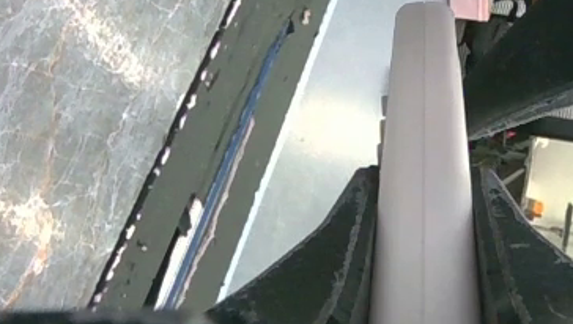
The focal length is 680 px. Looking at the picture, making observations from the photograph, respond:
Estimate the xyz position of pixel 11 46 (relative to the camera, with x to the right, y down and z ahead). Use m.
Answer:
(-0.095, -0.042, 0.264)

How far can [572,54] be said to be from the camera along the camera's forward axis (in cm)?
16.6

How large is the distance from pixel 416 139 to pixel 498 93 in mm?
58

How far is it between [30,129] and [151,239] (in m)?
0.113

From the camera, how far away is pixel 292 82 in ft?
1.631

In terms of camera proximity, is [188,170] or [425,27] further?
[188,170]

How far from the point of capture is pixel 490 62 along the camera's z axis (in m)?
0.182

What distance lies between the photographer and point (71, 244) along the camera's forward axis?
12.57 inches

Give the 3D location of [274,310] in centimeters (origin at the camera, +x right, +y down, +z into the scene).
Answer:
(-0.1, 1.6, 7.6)

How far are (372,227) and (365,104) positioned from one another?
585 mm

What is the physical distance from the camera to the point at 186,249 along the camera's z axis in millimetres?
411

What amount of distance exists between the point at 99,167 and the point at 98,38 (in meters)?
0.058

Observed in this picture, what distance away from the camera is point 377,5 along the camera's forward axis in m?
0.659

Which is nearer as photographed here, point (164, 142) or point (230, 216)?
point (164, 142)

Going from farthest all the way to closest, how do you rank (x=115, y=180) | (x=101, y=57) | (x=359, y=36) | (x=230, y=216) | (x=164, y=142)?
(x=359, y=36), (x=230, y=216), (x=164, y=142), (x=115, y=180), (x=101, y=57)

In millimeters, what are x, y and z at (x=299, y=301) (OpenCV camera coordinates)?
(2, 15, 79)

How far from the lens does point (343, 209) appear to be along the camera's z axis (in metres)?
0.113

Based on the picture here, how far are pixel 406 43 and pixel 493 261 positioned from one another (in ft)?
0.257

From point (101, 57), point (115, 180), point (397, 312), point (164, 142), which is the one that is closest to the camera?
point (397, 312)

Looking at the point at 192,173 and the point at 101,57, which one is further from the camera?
the point at 192,173

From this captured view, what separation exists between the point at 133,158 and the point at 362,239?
0.256m

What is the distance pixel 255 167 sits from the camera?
47.2 cm

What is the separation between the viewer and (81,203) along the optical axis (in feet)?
1.046
